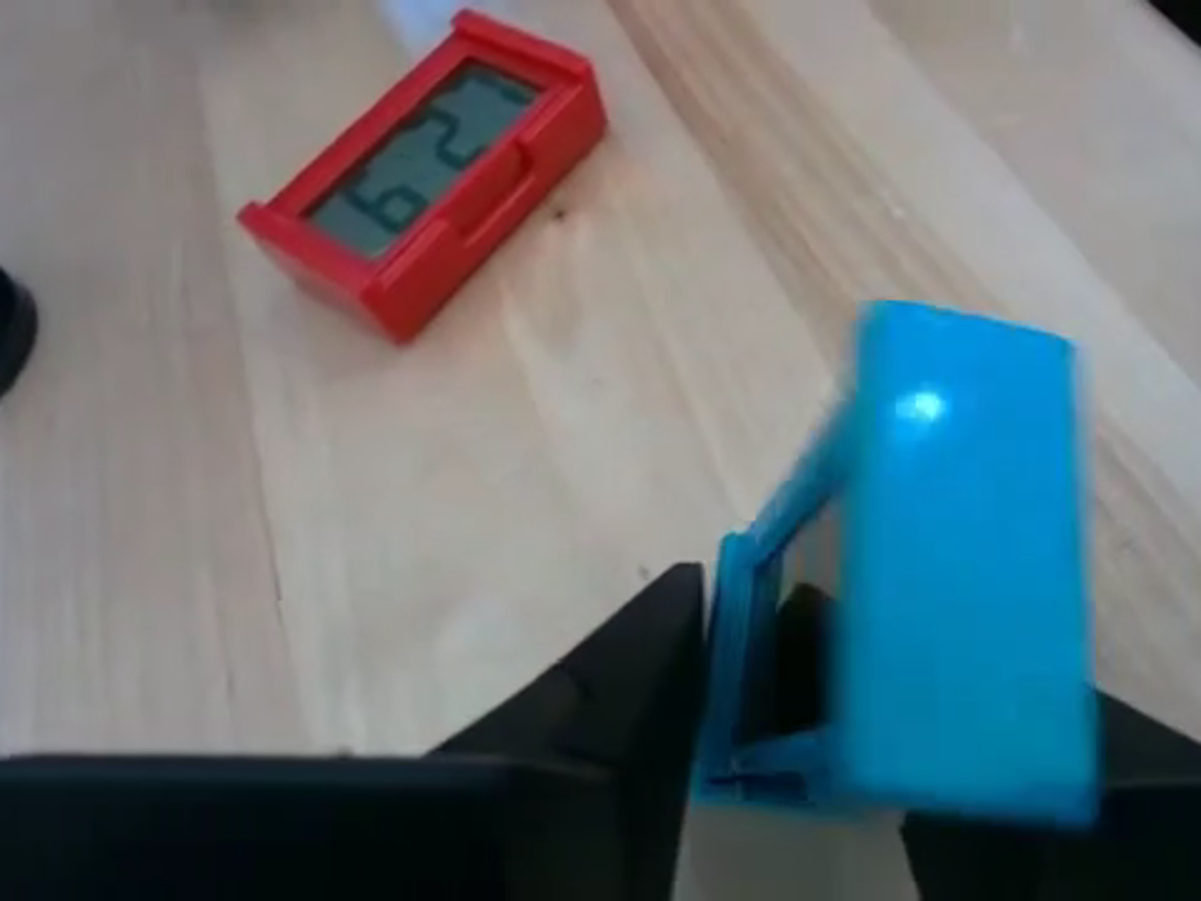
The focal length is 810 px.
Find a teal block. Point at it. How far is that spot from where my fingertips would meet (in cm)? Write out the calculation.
Where the fingertips would meet: at (778, 600), depth ≈ 11.0 cm
Teal block: at (959, 576), depth ≈ 5.7 cm
Ahead = object depth − fingertip depth = 5.7 − 11.0 = -5.3 cm
Right of the fingertips ≈ 0.8 cm
Down from the fingertips ≈ -1.1 cm
Straight-line distance = √(ahead² + right² + down²) = √((-5.3)² + 0.8² + (-1.1)²) = 5.5 cm
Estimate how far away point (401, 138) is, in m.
0.151
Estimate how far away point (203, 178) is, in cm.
17.8
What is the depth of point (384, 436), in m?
0.139
